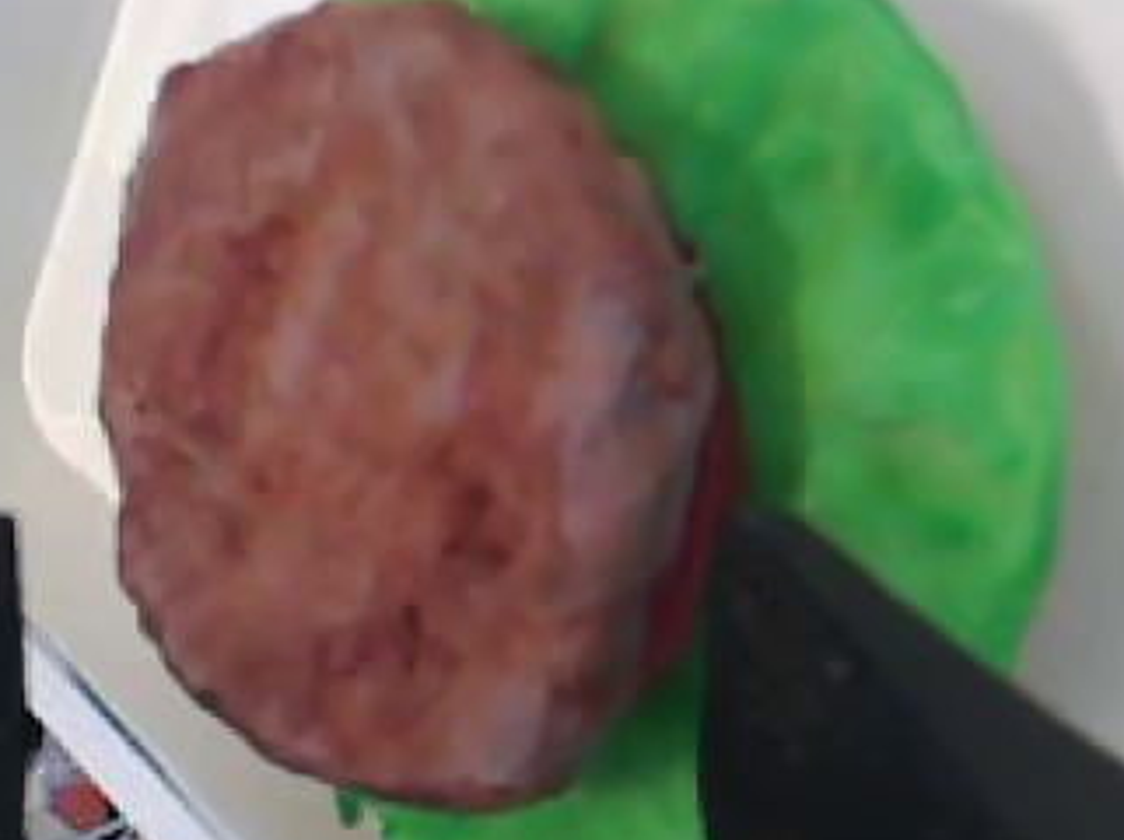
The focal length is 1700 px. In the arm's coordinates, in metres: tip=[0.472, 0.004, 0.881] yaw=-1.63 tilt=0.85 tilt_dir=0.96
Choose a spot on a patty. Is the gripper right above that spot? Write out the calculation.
Patty: pixel (411, 397)
Spot straight below the gripper: (935, 518)
Gap right in the picture ≈ -0.037 m
Gap up in the picture ≈ 0.013 m
Picture right, in the arm's axes = (cos(yaw), sin(yaw)) = (cos(-1.63), sin(-1.63)) = (-0.059, -0.998)
Picture up, in the arm's axes = (-sin(yaw), cos(yaw)) = (0.998, -0.059)
Move = gap right × picture right + gap up × picture up = -0.037 × (-0.059, -0.998) + 0.013 × (0.998, -0.059) = (0.015, 0.036) m
Target = tip + move = (0.472, 0.004) + (0.015, 0.036) = (0.487, 0.040) m
Length of the move = √(0.015² + 0.036²) = 0.039 m
Lined up (within 0.02 m)? 0.039 ≥ 0.02, so no
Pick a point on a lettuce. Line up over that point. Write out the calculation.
Lettuce: pixel (884, 260)
Spot straight below the gripper: (935, 518)
Gap right in the picture ≈ 0.006 m (measured in the arm's xy plane; from this camera angle, the point appears left of the landing spot)
Gap up in the picture ≈ 0.027 m
Picture right, in the arm's axes = (cos(yaw), sin(yaw)) = (cos(-1.63), sin(-1.63)) = (-0.059, -0.998)
Picture up, in the arm's axes = (-sin(yaw), cos(yaw)) = (0.998, -0.059)
Move = gap right × picture right + gap up × picture up = 0.006 × (-0.059, -0.998) + 0.027 × (0.998, -0.059) = (0.027, -0.008) m
Target = tip + move = (0.472, 0.004) + (0.027, -0.008) = (0.499, -0.004) m
Length of the move = √(0.027² + (-0.008)²) = 0.028 m
Lined up before the move (within 0.02 m)? 0.028 ≥ 0.02, so no
